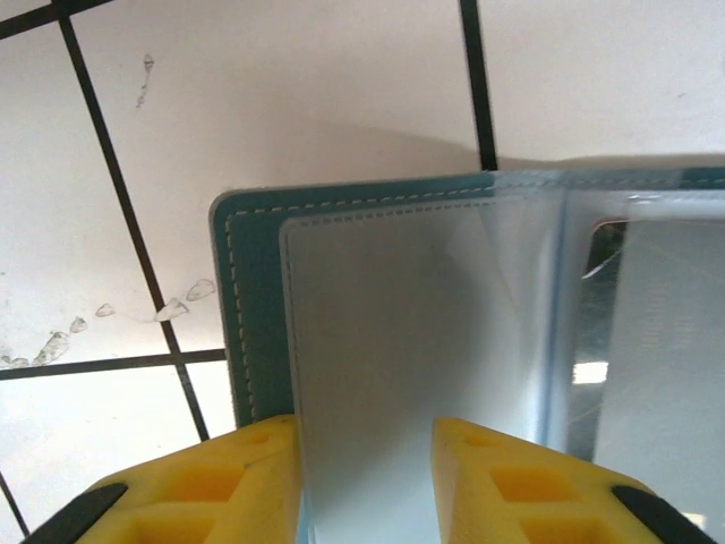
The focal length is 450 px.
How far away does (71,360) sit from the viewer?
0.151m

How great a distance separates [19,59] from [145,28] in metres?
0.040

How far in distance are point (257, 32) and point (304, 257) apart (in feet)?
0.188

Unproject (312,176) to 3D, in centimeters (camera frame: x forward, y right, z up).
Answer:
(11.4, -1.2, 2.5)

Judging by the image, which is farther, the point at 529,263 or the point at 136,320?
the point at 136,320

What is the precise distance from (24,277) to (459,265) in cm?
13.8

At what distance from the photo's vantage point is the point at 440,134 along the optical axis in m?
0.104

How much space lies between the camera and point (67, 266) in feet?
0.457

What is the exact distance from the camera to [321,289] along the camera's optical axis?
9.4 centimetres

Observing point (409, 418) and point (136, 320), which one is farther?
point (136, 320)

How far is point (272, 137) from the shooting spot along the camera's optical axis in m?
0.113

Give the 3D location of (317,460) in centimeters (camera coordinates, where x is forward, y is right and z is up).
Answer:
(10.2, -1.0, -4.3)

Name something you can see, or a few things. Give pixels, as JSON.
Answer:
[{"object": "clear inner sleeve", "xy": [397, 340]}]

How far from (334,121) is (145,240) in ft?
0.218

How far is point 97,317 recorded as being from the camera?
14.3cm

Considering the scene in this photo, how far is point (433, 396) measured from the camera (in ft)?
0.356

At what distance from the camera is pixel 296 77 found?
10.7cm

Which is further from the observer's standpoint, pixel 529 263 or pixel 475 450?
pixel 529 263
